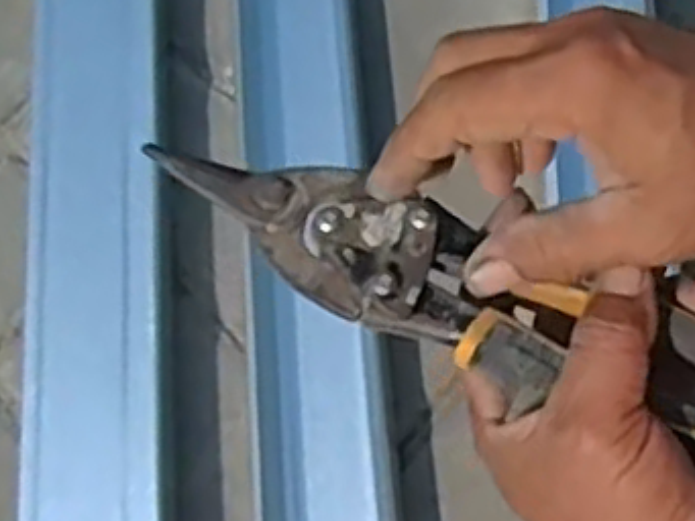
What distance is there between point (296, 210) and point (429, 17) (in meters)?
0.329

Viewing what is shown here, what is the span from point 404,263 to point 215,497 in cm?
28.5

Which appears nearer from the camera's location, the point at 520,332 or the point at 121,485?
the point at 520,332

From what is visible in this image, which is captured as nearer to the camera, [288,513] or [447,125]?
[447,125]

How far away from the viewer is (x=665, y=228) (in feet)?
1.160

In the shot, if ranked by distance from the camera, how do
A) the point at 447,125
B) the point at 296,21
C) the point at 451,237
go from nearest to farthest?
the point at 447,125, the point at 451,237, the point at 296,21

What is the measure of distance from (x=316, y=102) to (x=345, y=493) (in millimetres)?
229

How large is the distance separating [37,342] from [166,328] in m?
0.069

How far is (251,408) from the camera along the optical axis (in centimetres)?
66.1

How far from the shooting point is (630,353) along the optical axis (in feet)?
1.205

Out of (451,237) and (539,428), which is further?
(451,237)

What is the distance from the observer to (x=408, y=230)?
41.8 centimetres

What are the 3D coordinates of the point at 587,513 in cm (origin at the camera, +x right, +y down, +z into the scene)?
(7.5, 7.8, 36.2)

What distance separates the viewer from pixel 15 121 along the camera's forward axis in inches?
29.36

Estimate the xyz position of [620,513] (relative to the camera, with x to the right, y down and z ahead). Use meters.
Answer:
(0.084, 0.078, 0.358)

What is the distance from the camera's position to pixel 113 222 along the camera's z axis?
65.4 cm

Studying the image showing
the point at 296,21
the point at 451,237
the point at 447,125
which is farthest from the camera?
the point at 296,21

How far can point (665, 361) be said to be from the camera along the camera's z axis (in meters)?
0.408

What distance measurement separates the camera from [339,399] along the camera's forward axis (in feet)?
2.129

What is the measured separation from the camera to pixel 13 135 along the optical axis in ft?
2.436

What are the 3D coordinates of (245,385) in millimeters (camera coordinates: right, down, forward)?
(-55, 69, 666)

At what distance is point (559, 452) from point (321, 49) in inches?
16.00

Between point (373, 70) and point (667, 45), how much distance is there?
14.68 inches
